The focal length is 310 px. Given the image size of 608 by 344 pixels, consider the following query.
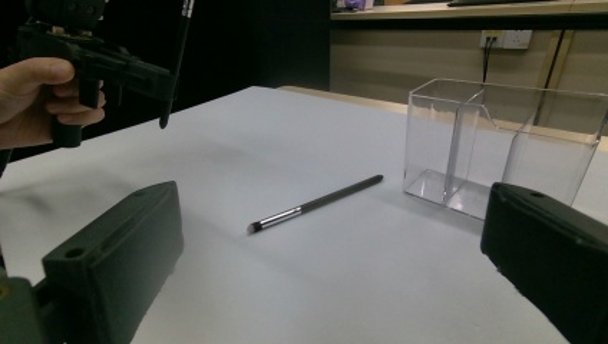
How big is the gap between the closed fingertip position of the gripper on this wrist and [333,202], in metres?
0.198

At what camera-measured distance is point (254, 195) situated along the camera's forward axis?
33.1 centimetres

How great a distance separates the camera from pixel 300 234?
27.1 cm

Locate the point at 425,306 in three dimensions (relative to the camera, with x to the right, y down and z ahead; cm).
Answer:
(7.9, 8.8, 20.1)

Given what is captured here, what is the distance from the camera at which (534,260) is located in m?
0.072

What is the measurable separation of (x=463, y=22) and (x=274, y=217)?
1039 mm

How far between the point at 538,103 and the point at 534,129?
0.070 feet

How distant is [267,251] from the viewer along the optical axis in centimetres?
25.8

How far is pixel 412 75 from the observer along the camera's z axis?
154.5 centimetres

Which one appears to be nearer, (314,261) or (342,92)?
(314,261)

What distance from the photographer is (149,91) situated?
26.6cm

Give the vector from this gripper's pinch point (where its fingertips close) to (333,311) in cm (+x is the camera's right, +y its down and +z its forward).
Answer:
(1.1, 8.6, 9.1)

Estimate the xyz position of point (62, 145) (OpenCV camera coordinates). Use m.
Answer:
(-0.238, -0.025, 0.305)

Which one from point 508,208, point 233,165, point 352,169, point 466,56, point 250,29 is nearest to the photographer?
point 508,208

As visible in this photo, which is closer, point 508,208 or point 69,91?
point 508,208

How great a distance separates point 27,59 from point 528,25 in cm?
113.5

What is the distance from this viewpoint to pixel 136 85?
265 millimetres

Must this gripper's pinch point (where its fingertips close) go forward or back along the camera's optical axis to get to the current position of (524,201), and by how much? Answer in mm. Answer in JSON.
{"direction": "back", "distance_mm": 37}

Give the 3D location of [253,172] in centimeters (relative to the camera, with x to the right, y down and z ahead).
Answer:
(-6.1, 0.2, 37.5)

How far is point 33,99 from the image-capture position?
0.280 m

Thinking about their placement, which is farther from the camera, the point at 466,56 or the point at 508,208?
the point at 466,56

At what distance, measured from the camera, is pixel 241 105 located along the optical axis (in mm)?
613

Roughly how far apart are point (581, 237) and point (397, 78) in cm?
167.7

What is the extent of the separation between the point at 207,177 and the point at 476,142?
28.6cm

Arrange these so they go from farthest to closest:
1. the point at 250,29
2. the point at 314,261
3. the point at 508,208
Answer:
the point at 250,29, the point at 314,261, the point at 508,208

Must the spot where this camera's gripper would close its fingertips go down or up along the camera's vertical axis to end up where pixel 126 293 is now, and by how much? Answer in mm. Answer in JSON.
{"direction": "down", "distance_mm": 18}

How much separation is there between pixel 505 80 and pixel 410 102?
4.358 ft
